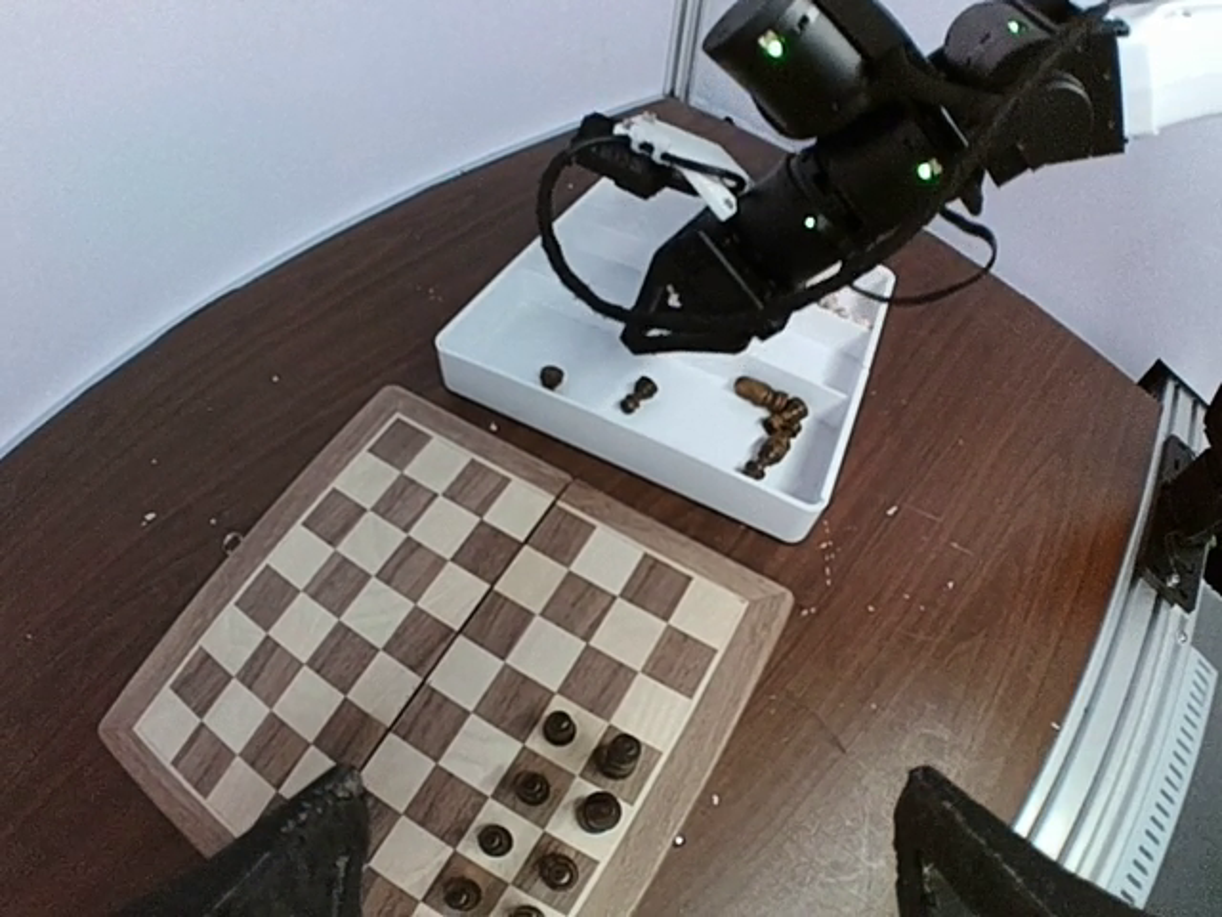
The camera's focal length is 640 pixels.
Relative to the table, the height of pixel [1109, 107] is 0.29m.
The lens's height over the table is 0.34m.
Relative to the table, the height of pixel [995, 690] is 0.00m.
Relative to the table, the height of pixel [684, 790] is 0.02m.
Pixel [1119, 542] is 0.00m above the table.
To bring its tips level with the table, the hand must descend 0.23m.
